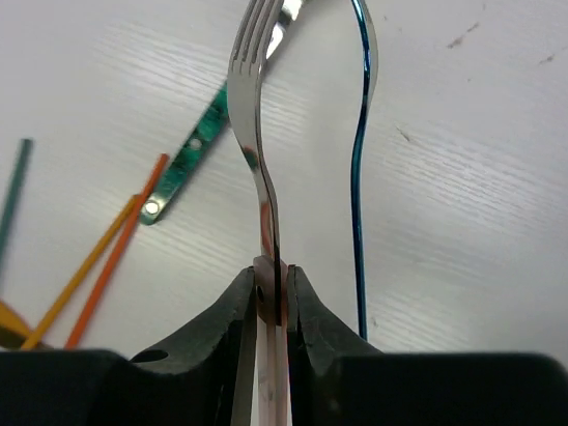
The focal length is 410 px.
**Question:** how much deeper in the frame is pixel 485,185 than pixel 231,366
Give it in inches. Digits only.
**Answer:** 5.0

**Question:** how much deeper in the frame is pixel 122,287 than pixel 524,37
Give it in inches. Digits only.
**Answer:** 2.3

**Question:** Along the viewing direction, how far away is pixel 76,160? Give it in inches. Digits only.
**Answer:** 9.1

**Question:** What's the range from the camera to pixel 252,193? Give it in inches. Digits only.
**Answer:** 8.7

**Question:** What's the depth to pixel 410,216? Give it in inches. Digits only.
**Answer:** 8.3

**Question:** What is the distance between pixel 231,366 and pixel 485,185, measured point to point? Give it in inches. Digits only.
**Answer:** 6.8

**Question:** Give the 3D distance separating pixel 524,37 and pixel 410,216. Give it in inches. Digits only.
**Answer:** 3.8

